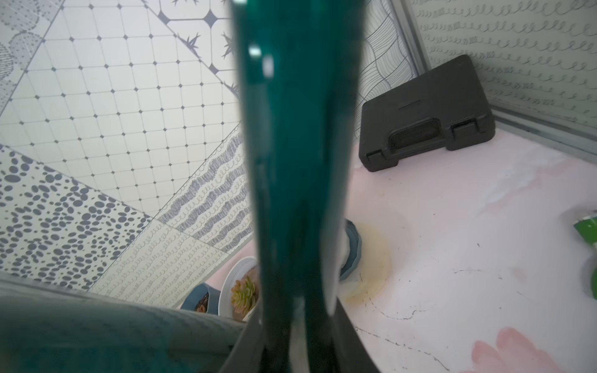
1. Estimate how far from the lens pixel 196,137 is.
20.6 inches, roughly.
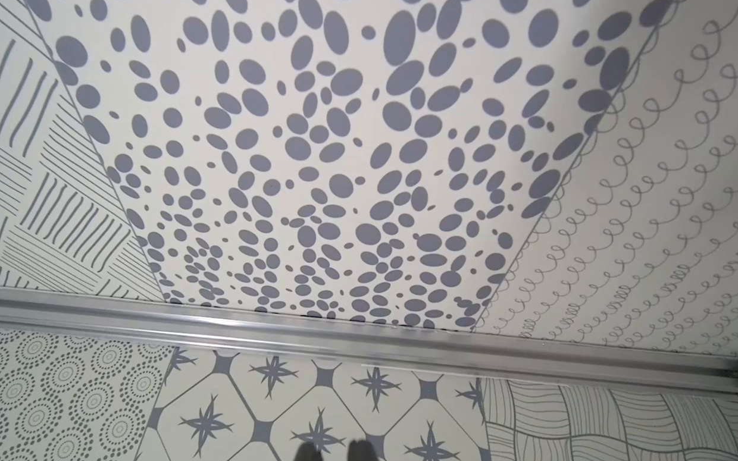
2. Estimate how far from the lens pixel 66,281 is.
15.8 inches, roughly.
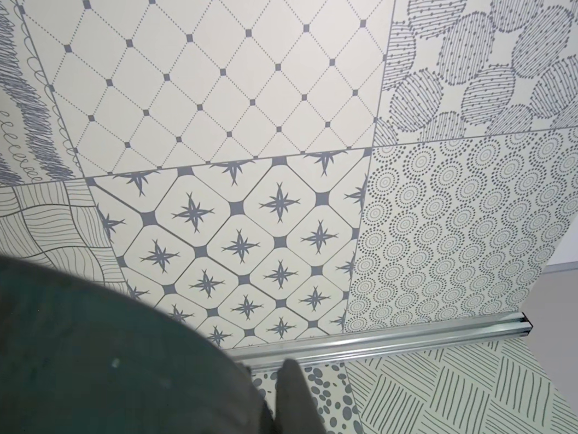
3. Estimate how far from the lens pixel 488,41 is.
15.1 inches, roughly.
